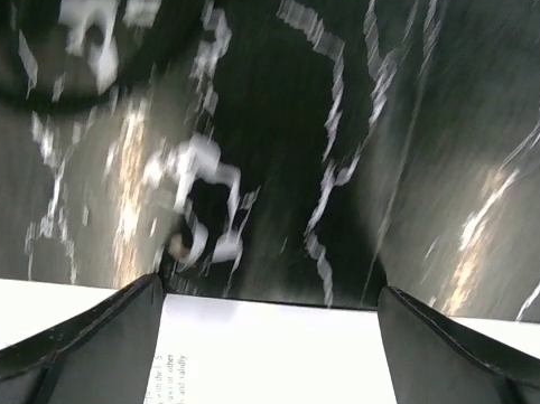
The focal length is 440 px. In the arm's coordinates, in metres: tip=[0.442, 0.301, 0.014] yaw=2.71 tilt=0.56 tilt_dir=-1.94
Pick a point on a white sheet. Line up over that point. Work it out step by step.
White sheet: pixel (281, 403)
Going straight down, the gripper lands at: (269, 294)
Error right in the image ≈ 0.004 m
Error up in the image ≈ -0.047 m
Image right, in the arm's axes = (cos(yaw), sin(yaw)) = (cos(2.71), sin(2.71)) = (-0.908, 0.418)
Image up, in the arm's axes = (-sin(yaw), cos(yaw)) = (-0.418, -0.908)
Move = error right · image right + error up · image up = 0.004 · (-0.908, 0.418) + (-0.047) · (-0.418, -0.908) = (0.016, 0.044) m
Target = tip + move = (0.442, 0.301) + (0.016, 0.044) = (0.458, 0.345) m
Length of the move = √(0.016² + 0.044²) = 0.047 m
Lined up before the move (within 0.02 m)? 0.047 ≥ 0.02, so no
